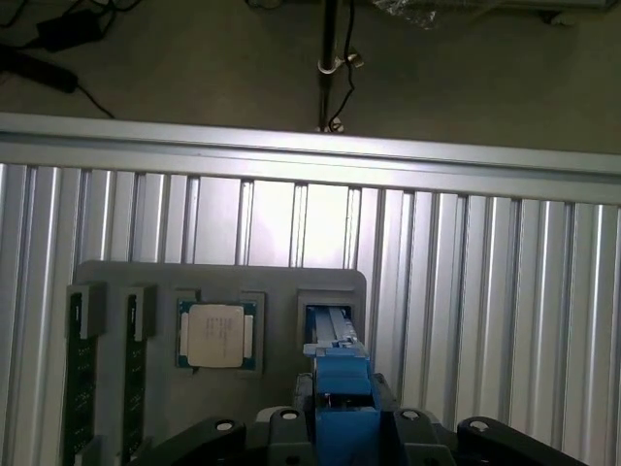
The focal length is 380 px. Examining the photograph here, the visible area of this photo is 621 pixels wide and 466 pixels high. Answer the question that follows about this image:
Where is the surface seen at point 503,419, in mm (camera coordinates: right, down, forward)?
(140, 132, 274)

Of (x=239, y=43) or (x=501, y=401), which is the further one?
(x=239, y=43)

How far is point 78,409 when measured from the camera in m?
0.251

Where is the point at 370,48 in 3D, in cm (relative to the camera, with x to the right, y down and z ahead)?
(17.5, -55.0, 110.3)

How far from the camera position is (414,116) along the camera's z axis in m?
1.093

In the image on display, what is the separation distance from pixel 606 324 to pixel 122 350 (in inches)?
13.40

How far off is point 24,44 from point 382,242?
131.8cm

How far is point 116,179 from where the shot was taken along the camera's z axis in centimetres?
27.7

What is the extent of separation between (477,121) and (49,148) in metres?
1.098

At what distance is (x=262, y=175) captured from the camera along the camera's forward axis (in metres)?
0.278

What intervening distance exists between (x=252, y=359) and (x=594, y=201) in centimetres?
27.4

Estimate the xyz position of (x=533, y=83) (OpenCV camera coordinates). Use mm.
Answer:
(657, -455, 1112)

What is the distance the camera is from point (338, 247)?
0.278 m

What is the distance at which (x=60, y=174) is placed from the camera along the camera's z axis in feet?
0.911

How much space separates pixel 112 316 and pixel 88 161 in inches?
4.48

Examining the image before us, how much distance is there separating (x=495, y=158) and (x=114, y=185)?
0.920 ft

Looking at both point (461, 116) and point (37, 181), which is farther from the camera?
point (461, 116)

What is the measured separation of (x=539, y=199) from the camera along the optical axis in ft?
0.924

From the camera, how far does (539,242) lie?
11.04 inches

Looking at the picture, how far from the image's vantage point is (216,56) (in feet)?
3.615

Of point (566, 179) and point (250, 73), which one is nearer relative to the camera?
point (566, 179)
